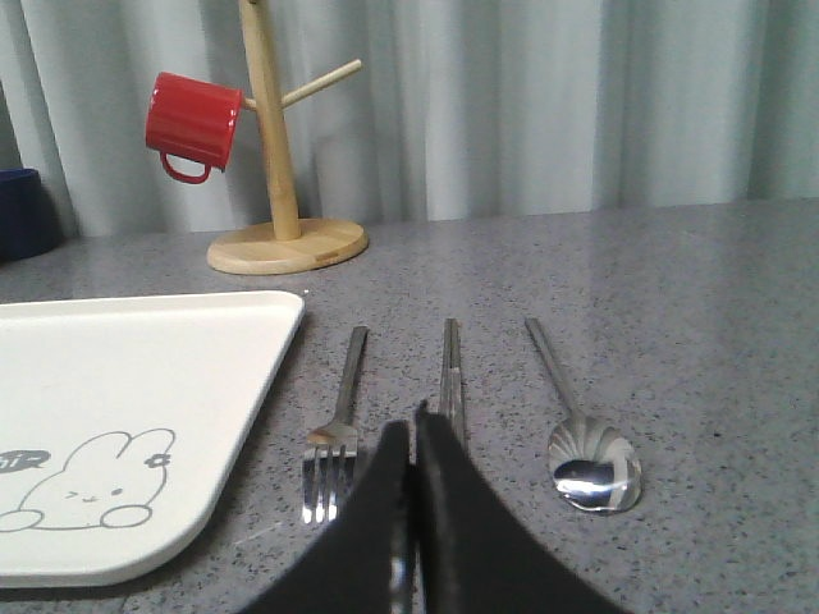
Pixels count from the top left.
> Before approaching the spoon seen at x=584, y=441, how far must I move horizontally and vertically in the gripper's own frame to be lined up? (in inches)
right 3.0 and down 3.5
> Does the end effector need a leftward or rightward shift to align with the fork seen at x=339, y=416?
left
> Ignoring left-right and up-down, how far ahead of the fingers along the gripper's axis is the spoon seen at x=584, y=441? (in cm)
14.2
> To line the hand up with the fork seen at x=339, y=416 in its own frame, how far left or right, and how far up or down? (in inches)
left 1.5 and down 4.0
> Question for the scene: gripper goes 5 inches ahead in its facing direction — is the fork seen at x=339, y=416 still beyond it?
Yes
